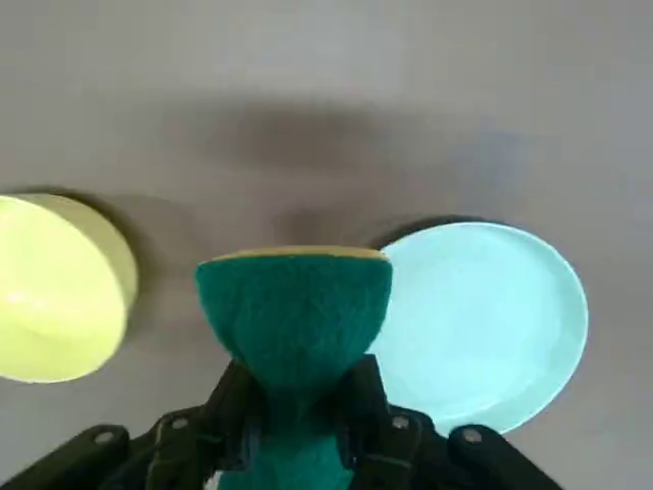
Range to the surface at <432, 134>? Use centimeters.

~23.5cm

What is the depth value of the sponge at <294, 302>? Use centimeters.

~11.5cm

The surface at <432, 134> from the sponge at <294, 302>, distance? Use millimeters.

~163mm

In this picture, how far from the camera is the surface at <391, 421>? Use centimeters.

~10.1cm

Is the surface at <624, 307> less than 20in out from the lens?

yes

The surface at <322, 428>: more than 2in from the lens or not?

yes

